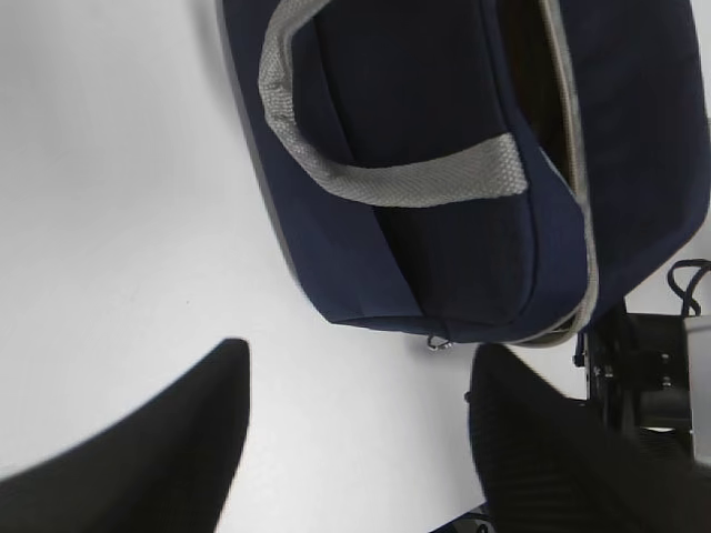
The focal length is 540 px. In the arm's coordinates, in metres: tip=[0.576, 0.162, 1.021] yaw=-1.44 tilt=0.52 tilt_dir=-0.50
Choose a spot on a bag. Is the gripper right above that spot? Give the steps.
Bag: pixel (484, 166)
Where the gripper would land: (237, 313)
Error right in the picture ≈ 0.045 m
Error up in the picture ≈ 0.058 m
Picture right, in the arm's axes = (cos(yaw), sin(yaw)) = (cos(-1.44), sin(-1.44)) = (0.130, -0.991)
Picture up, in the arm's axes = (-sin(yaw), cos(yaw)) = (0.991, 0.130)
Move = error right * picture right + error up * picture up = 0.045 * (0.130, -0.991) + 0.058 * (0.991, 0.130) = (0.063, -0.037) m
Goal = tip + move = (0.576, 0.162) + (0.063, -0.037) = (0.639, 0.125) m
Distance to move = sqrt(0.063^2 + (-0.037)^2) = 0.073 m
Lined up (within 0.02 m)? 0.073 >= 0.02, so no
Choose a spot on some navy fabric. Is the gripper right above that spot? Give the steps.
Navy fabric: pixel (633, 47)
Where the gripper would land: (237, 313)
Error right in the picture ≈ 0.126 m
Error up in the picture ≈ 0.115 m
Picture right, in the arm's axes = (cos(yaw), sin(yaw)) = (cos(-1.44), sin(-1.44)) = (0.130, -0.991)
Picture up, in the arm's axes = (-sin(yaw), cos(yaw)) = (0.991, 0.130)
Move = error right * picture right + error up * picture up = 0.126 * (0.130, -0.991) + 0.115 * (0.991, 0.130) = (0.130, -0.110) m
Goal = tip + move = (0.576, 0.162) + (0.130, -0.110) = (0.706, 0.052) m
Distance to move = sqrt(0.130^2 + (-0.110)^2) = 0.170 m
Lined up (within 0.02 m)? 0.170 >= 0.02, so no
